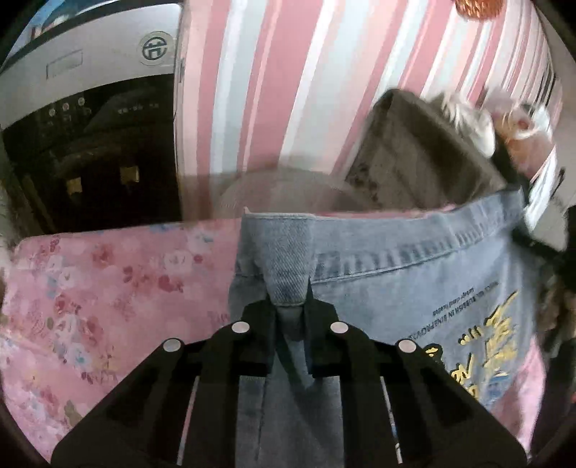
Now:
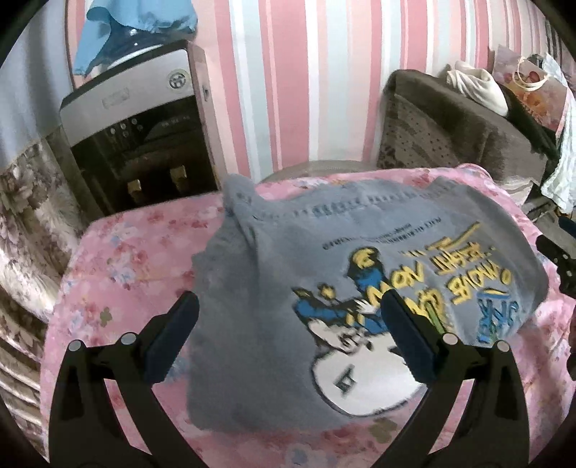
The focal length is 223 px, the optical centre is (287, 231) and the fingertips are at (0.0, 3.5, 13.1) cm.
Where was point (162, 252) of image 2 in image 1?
[122, 326]
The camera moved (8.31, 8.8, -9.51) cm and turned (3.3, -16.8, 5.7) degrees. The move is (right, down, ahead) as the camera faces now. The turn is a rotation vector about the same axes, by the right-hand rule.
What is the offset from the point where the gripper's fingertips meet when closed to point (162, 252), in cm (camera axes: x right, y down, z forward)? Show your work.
In image 1: (122, 326)
Lens distortion: too large to triangulate
Estimated depth ≈ 29.0 cm
Right of the camera ≈ -18.5 cm
Down from the camera ≈ 3.1 cm
From the fingertips = (right, down, depth) − fingertips = (-18.5, 3.1, 29.0) − (0.0, 3.5, 13.1) = (-18.5, -0.4, 15.9) cm
Is that point where the fingertips would close? no
